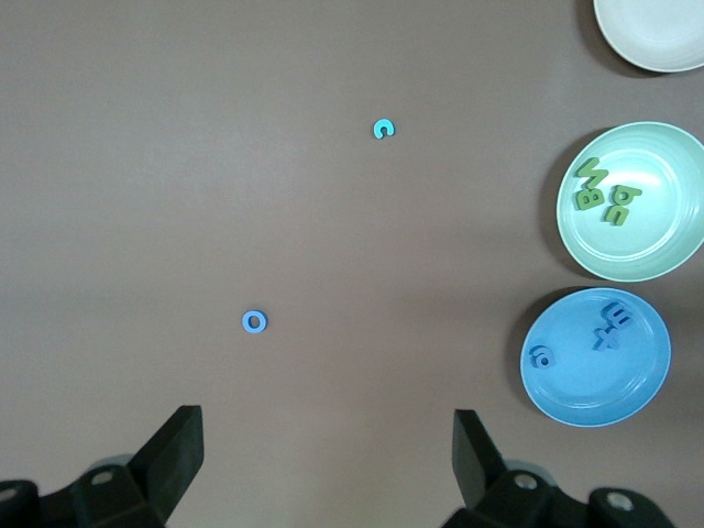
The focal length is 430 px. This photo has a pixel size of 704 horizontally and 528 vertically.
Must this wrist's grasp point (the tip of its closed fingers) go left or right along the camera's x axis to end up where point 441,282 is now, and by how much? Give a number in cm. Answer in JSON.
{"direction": "right", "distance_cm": 12.7}

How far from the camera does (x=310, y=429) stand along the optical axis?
2.041ft

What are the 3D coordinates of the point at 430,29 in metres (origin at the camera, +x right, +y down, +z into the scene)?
(0.092, -0.294, 0.520)

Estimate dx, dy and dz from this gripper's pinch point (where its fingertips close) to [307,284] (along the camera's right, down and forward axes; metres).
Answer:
(-0.055, -0.041, 0.419)

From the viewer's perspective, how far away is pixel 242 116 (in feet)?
1.788

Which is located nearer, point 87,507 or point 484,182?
point 87,507

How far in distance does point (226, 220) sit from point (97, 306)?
22.6cm

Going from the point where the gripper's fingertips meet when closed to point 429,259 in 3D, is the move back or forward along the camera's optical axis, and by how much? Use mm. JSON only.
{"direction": "forward", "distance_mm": 408}

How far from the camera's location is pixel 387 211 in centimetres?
56.2

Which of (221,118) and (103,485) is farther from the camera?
(221,118)

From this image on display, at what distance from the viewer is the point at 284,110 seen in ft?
1.778

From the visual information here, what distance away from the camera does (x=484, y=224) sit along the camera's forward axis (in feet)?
1.842

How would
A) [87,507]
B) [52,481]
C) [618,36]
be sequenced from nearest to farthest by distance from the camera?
[87,507], [618,36], [52,481]

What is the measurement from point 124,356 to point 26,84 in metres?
0.381

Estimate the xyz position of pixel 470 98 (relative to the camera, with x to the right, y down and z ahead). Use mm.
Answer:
(144, -214, 533)

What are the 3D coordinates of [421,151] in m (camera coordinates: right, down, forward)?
(0.085, -0.151, 0.547)

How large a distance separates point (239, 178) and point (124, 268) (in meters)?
0.206

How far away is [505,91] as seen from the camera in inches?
20.88

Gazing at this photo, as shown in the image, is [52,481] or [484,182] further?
[52,481]

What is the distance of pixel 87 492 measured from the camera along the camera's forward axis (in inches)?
4.04

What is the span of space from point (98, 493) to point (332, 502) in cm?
61.8

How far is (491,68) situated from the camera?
0.526 m

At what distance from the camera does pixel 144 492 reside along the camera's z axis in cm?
11.4

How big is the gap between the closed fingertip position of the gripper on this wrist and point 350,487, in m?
0.543

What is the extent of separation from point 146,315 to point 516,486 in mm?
596

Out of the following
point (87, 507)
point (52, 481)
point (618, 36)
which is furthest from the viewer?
point (52, 481)

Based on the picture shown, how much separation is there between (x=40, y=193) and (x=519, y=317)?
2.205 ft
